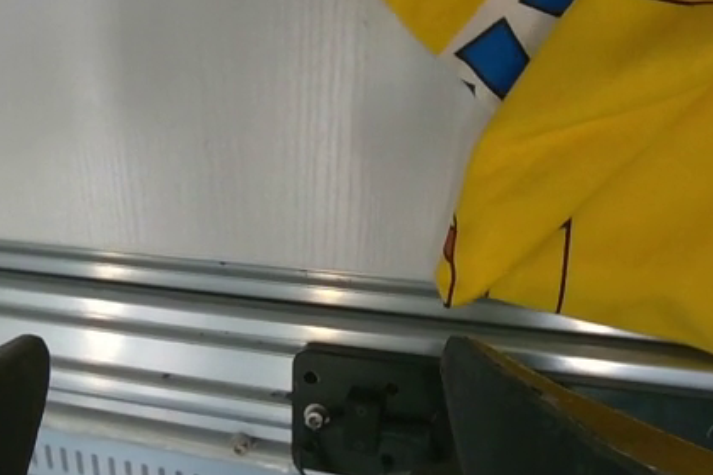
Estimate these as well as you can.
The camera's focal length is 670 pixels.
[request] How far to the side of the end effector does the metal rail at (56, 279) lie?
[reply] 10.9 cm left
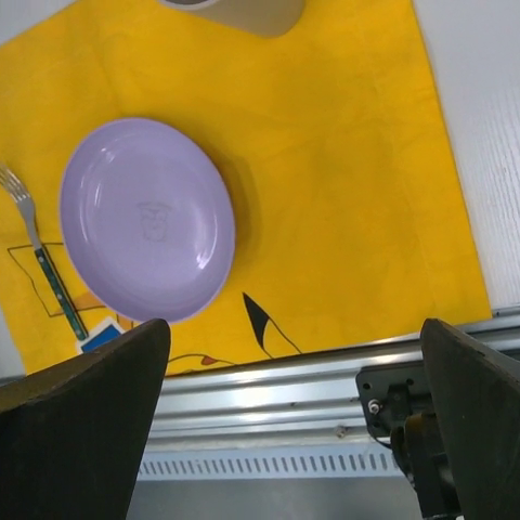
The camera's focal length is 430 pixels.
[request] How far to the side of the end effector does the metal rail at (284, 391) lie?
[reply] 1.7 cm left
